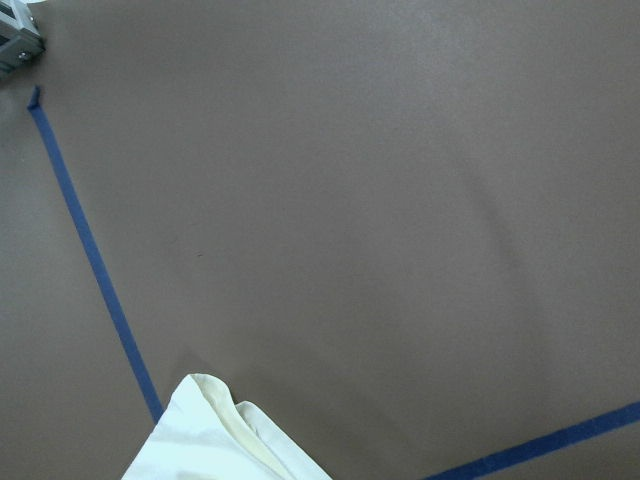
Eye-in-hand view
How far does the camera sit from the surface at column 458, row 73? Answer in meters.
Looks like 0.280 meters.

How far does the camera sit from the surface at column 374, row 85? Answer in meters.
Looks like 0.291 meters.

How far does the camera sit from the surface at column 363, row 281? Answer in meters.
Looks like 0.288 meters.

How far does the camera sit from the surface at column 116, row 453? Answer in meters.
Looks like 0.320 meters.

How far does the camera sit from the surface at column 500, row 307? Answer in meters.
Looks like 0.270 meters.

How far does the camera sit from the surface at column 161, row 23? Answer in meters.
Looks like 0.324 meters.

